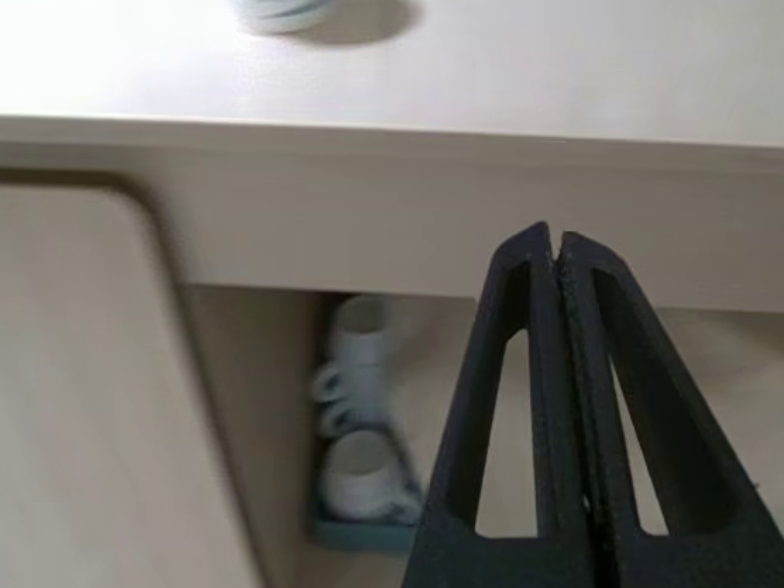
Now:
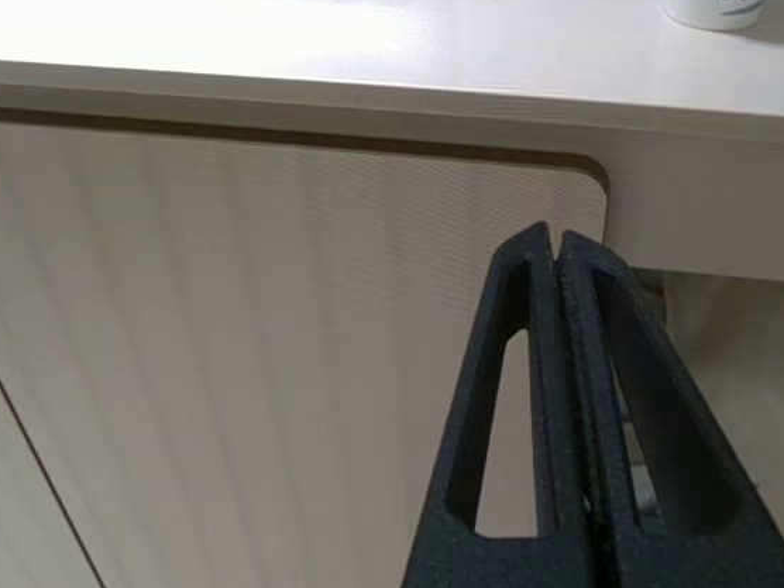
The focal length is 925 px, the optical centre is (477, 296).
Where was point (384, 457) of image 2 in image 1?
[39, 487]
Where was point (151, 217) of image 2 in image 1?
out of view
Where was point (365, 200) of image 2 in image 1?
out of view
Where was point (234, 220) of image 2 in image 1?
out of view
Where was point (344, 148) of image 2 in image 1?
out of view
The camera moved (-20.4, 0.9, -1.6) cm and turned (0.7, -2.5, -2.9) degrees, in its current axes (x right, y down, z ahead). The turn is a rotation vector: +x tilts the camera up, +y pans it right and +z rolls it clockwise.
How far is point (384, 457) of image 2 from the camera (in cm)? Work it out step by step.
Match in image 1: (39, 487)
Lens distortion: small
With the camera's turn undone = (39, 487) rotated by (-0.7, 2.5, 2.9) degrees = (77, 474)
Shift in x = 77 - 384 = -307 px
Pixels from centre = 77 - 477 = -400 px
Depth = (focal length * move right - pixels from centre * move ahead) / shift = (925 * (-20.4) - (-400) * (-1.6)) / (-307) = (-18870 - 640) / (-307) = -19510 / (-307) = 63.6 cm
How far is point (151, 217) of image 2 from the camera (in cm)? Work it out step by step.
Match in image 1: out of view, so can't triangulate
Depth: about 51.2 cm
